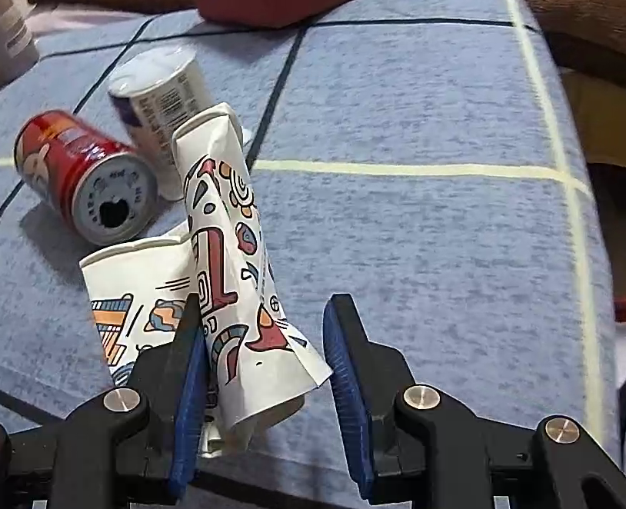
can see the red can: Y
how much farther pixel (x=274, y=190) is than pixel (x=161, y=370) (inches): 5.4
lens-to-crumpled patterned paper cup at pixel (x=236, y=267) distance (inches): 4.0
pixel (x=455, y=132) z-depth (inches): 8.9
